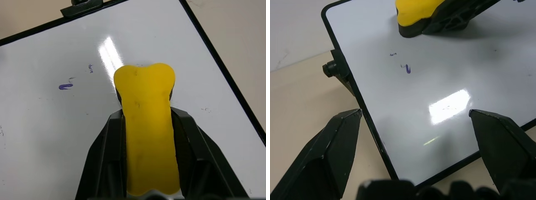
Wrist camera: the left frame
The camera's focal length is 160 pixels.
Prompt: Let me know whether the surface at (232,117) is farther from the camera than 0.2 m. Yes or no?
Response: no

Prompt: Please report the distance between the lens and the surface at (10,126). Give it in meters. Tell me briefly.
Response: 0.104 m.

Prompt: Find the distance between the yellow eraser at (147,125) and the surface at (152,98). Give it in meters. Tell me briefly.
Response: Just about 0.015 m.

Prompt: The yellow eraser at (147,125): more than 0.2 m from the lens or not? Yes or no?
Response: no

Prompt: Is the surface at (231,116) farther from the camera than the surface at (152,98)? Yes or no?
Response: yes

